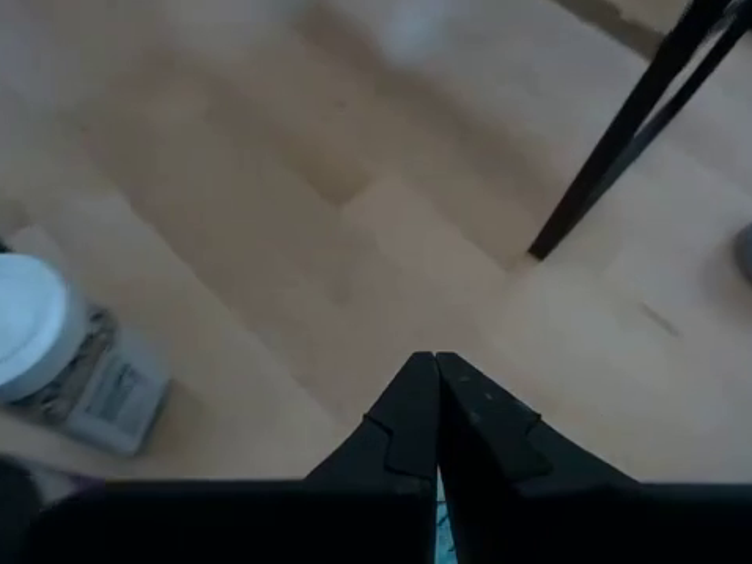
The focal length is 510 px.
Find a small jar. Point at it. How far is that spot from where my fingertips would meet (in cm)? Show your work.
Where the fingertips would meet: at (436, 370), depth: about 10.9 cm
Small jar: at (7, 342), depth: about 14.6 cm
Forward = object depth - fingertip depth = 14.6 - 10.9 = 3.7 cm
Right of the fingertips: about -12.1 cm
Down from the fingertips: about -0.1 cm
Distance = sqrt(forward^2 + right^2 + down^2) = sqrt(3.7^2 + (-12.1)^2 + (-0.1)^2) = 12.7 cm
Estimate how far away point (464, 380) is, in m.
0.09
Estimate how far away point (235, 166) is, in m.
0.31
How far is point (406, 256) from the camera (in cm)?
29.7
